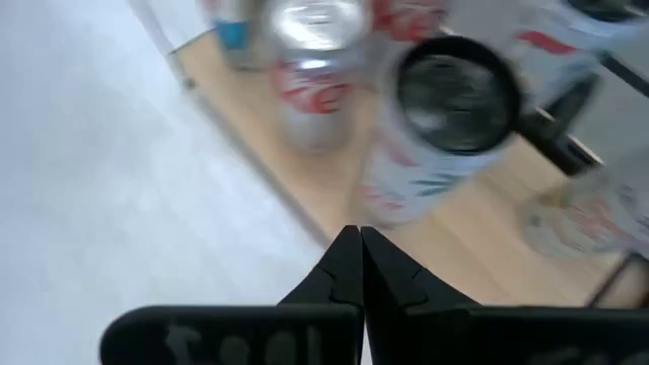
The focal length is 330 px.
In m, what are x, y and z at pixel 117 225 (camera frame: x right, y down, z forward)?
(-0.196, 0.039, 0.301)

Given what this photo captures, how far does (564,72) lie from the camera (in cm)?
17.4

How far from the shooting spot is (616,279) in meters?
0.251

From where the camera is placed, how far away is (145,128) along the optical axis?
0.336 metres

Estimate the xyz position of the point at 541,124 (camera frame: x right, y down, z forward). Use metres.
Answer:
(0.213, -0.060, 0.327)

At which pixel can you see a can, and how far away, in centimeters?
(431,132), 12.3 centimeters

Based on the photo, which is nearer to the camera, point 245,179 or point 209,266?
point 209,266

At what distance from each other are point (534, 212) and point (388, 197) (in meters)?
0.152

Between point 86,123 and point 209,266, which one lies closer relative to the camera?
point 209,266

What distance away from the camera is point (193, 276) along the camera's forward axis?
0.286 m

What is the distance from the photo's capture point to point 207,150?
0.329m

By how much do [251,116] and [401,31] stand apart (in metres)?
0.142

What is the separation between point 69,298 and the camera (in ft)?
0.912

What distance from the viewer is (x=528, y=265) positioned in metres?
0.251

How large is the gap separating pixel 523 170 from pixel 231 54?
273 millimetres

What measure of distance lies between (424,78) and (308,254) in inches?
8.02

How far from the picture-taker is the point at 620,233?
7.68 inches

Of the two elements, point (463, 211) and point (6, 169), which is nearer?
point (463, 211)
